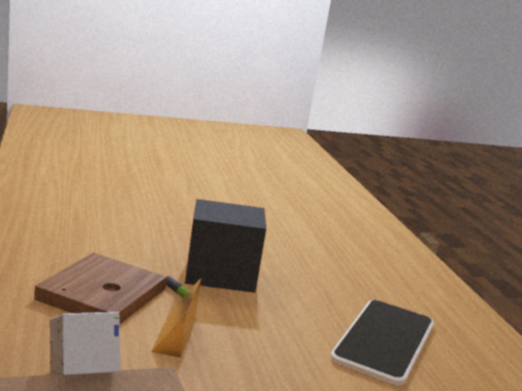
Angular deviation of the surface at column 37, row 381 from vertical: 90°
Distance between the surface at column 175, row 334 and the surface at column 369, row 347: 188mm
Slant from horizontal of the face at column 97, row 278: 0°
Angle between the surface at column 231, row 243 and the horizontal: 90°
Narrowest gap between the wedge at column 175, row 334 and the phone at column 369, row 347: 132mm
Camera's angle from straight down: 71°
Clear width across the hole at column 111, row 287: 18mm
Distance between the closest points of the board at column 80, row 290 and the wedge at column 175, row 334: 27mm
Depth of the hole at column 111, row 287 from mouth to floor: 7mm
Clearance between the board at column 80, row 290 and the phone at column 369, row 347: 186mm
